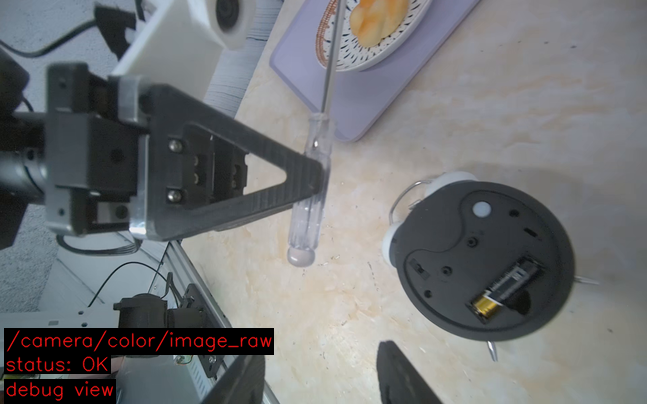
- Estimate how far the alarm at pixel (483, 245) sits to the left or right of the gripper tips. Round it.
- 5 in to the right
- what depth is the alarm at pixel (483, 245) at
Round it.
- 7 in
